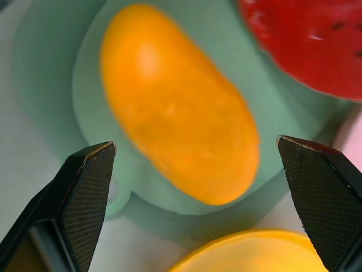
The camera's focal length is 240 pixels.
**Question:** Is it the mango located at (177, 144) or the spot at (316, 130) that's closer to the camera?
**Answer:** mango located at (177, 144)

**Question:** Please estimate how far the spot at (298, 38) lies from the mango located at (177, 144). Report lengths in cm. Leave out the unit.
**Answer:** 9.4

**Question:** Determine whether the spot at (72, 252) is located at a distance greater than 4 cm from the camera.
**Answer:** Yes

**Question:** From the camera's point of view, is the spot at (299, 147) or the spot at (298, 38) farther away?
**Answer:** spot at (298, 38)

**Question:** I need the actual distance from the spot at (277, 109) to the spot at (72, 252), not the on-screen one. Report lengths in cm. Leave out the unit.
**Answer:** 15.7

**Question:** Do you think the spot at (337, 261) or the spot at (277, 109) is closer to the camera?
**Answer:** spot at (337, 261)

